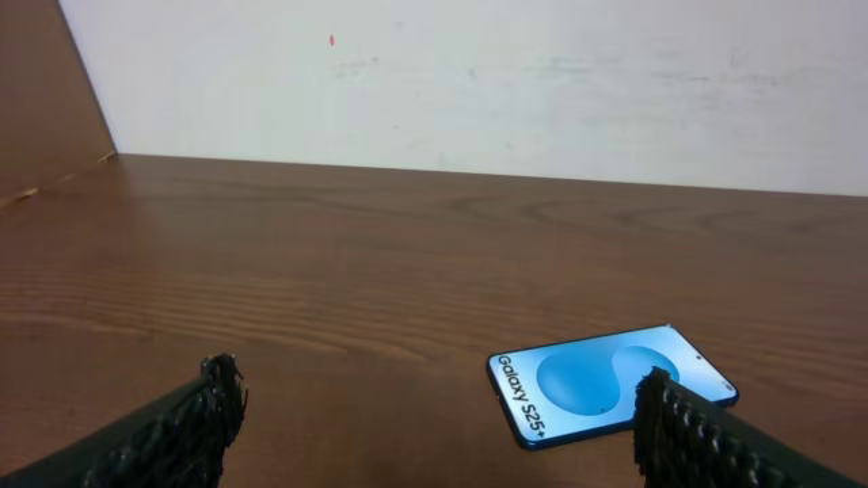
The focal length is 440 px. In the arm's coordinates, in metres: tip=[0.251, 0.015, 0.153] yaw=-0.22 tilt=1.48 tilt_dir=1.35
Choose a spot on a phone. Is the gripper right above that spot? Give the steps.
Phone: at (564, 384)
Spot straight below the gripper: below the picture
Gap right in the picture ≈ 0.090 m
Gap up in the picture ≈ 0.138 m
Picture right, in the arm's axes = (cos(yaw), sin(yaw)) = (cos(-0.22), sin(-0.22)) = (0.976, -0.218)
Picture up, in the arm's axes = (-sin(yaw), cos(yaw)) = (0.218, 0.976)
Move = gap right * picture right + gap up * picture up = 0.090 * (0.976, -0.218) + 0.138 * (0.218, 0.976) = (0.118, 0.115) m
New position = tip + move = (0.251, 0.015) + (0.118, 0.115) = (0.369, 0.130) m
Length of the move = sqrt(0.118^2 + 0.115^2) = 0.165 m
Lined up (within 0.02 m)? 0.165 >= 0.02, so no
